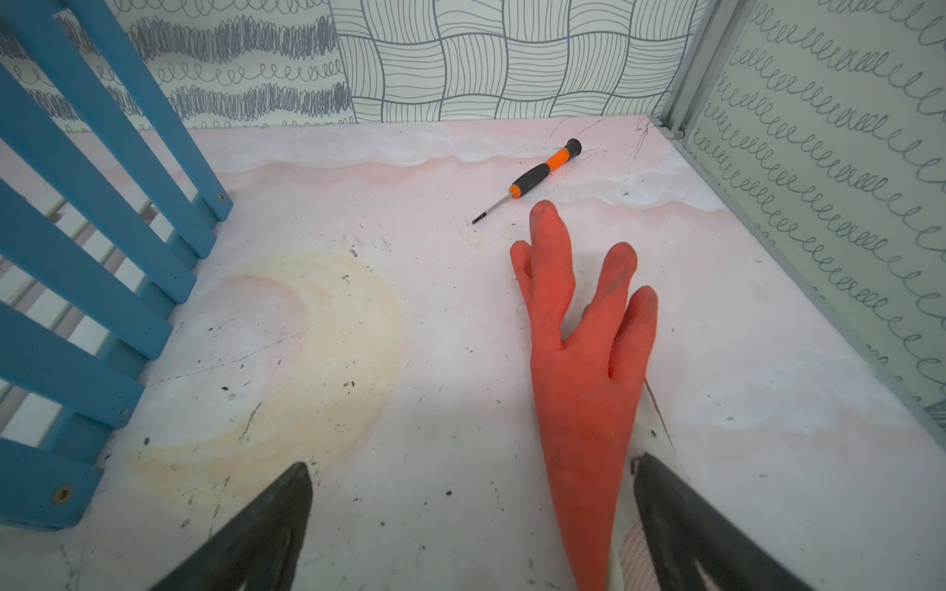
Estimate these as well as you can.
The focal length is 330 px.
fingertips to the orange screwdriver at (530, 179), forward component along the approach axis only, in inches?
9 inches
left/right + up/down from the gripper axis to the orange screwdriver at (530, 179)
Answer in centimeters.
5 centimeters to the right, then 4 centimeters up
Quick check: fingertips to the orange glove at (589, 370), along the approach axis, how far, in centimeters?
6 centimeters
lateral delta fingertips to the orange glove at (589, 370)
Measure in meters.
0.06 meters to the right
